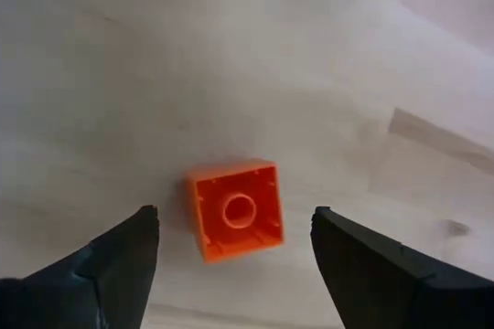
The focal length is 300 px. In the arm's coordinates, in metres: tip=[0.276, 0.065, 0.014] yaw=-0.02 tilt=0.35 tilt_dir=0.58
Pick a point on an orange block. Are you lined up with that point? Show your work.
Orange block: at (236, 206)
Spot straight below the gripper: (235, 217)
Error right in the image ~ 0.002 m
Error up in the image ~ 0.004 m
Image right, in the arm's axes = (cos(yaw), sin(yaw)) = (cos(-0.02), sin(-0.02)) = (1.000, -0.020)
Image up, in the arm's axes = (-sin(yaw), cos(yaw)) = (0.020, 1.000)
Move = error right * image right + error up * image up = 0.002 * (1.000, -0.020) + 0.004 * (0.020, 1.000) = (0.002, 0.004) m
Goal = tip + move = (0.276, 0.065) + (0.002, 0.004) = (0.278, 0.069) m
Distance to move = sqrt(0.002**2 + 0.004**2) = 0.004 m
Lined up (within 0.02 m)? 0.004 < 0.02, so yes
